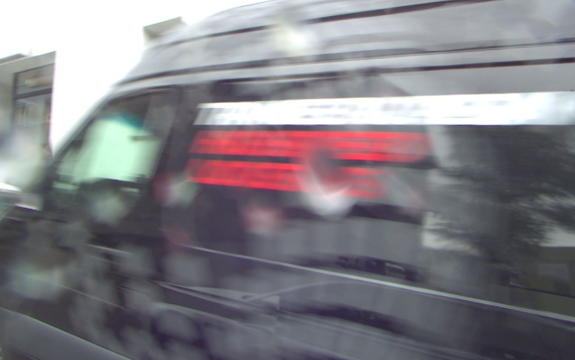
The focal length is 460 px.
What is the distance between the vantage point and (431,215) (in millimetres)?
1530

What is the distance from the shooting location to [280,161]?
1.88m

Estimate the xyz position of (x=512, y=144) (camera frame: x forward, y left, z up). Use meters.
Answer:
(1.49, -0.72, 0.11)

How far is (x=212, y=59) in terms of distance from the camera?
7.44 feet

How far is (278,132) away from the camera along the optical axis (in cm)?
200

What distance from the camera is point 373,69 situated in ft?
5.92

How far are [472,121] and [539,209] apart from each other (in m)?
0.37

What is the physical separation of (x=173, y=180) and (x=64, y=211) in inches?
35.7

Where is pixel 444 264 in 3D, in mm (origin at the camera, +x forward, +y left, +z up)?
(1514, -521, -271)

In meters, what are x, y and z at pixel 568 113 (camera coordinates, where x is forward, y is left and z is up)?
(1.42, -0.85, 0.19)

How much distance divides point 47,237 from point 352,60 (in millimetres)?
1941

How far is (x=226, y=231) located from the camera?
194cm

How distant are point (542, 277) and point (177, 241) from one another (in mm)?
1467

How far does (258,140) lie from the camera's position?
2.07 metres

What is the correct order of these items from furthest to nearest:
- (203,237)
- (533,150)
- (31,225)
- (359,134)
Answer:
1. (31,225)
2. (203,237)
3. (359,134)
4. (533,150)

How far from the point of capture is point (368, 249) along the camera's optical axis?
1.56 metres

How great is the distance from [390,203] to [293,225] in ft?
1.30

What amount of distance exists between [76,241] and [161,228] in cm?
61

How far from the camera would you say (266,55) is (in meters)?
2.11

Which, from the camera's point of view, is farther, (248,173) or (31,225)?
(31,225)

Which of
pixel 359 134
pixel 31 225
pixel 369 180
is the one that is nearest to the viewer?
pixel 369 180

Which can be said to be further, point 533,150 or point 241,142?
point 241,142

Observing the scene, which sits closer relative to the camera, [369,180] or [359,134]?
[369,180]
